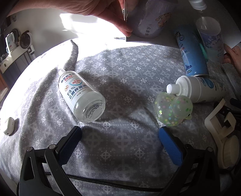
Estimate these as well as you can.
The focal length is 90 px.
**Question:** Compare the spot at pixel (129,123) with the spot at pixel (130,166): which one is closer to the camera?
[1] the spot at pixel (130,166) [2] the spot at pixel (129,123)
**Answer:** [1]

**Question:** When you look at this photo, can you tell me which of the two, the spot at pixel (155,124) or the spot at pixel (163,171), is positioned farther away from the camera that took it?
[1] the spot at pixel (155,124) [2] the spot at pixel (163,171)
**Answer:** [1]

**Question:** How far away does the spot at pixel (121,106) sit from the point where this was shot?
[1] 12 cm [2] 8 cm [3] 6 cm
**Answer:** [1]

